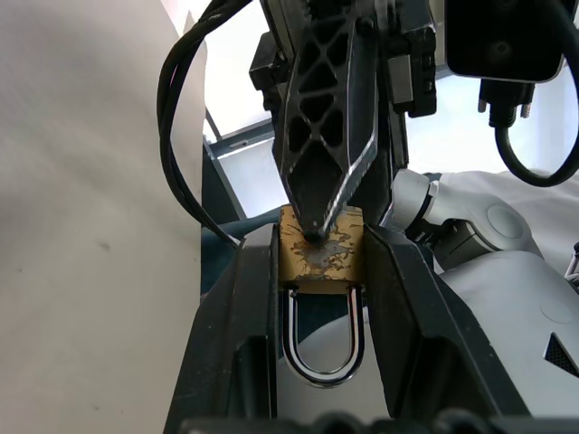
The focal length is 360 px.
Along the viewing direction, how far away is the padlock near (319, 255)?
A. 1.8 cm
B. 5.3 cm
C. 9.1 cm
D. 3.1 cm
C. 9.1 cm

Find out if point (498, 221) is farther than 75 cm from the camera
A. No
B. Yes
A. No

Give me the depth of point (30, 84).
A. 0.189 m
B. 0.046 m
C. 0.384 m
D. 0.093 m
A. 0.189 m

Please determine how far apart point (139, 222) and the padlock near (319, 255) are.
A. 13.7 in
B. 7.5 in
B. 7.5 in

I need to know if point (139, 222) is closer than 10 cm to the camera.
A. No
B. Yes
A. No

